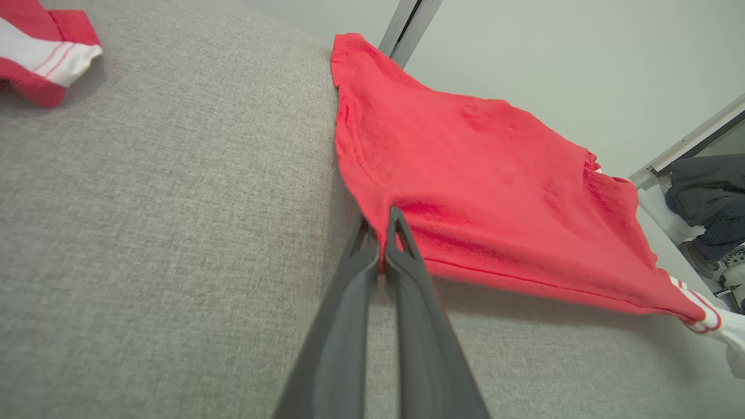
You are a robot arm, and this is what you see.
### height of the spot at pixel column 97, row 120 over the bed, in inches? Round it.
~0 in.

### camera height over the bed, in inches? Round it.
~5 in.

